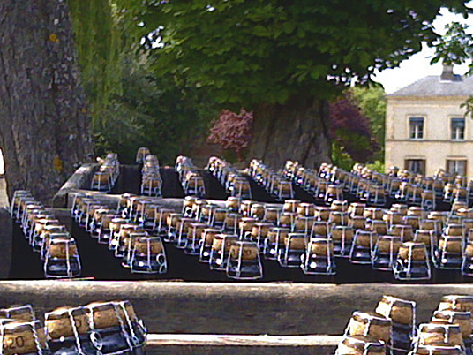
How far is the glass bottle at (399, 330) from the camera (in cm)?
206.1
